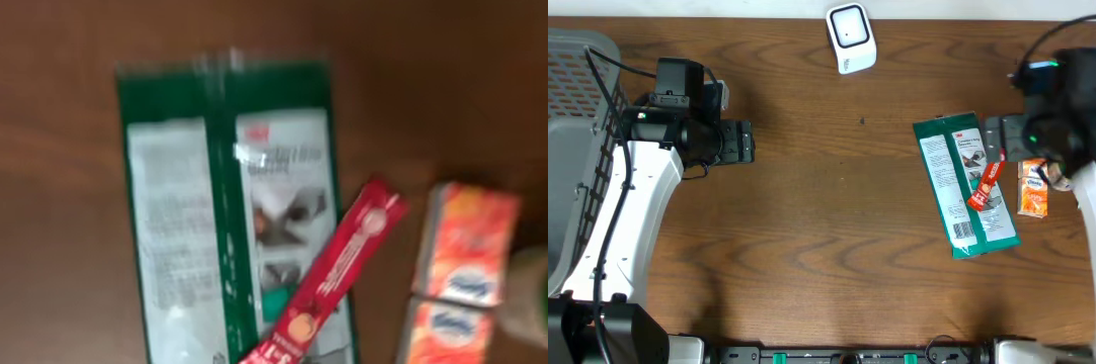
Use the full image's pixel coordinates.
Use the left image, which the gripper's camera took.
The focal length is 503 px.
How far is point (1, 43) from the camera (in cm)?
32.5
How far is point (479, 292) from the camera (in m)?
0.325
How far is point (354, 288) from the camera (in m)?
0.345
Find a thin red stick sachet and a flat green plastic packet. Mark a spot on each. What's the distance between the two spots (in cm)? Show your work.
Thin red stick sachet: pixel (320, 288), depth ≈ 32.0 cm
Flat green plastic packet: pixel (222, 207), depth ≈ 32.1 cm
Offset in the image plane ≈ 8.1 cm
Depth offset = 32.1 - 32.0 = 0.1 cm
Total distance = √(offset in the image plane² + depth offset²) = √(8.1² + 0.1²) = 8.1 cm
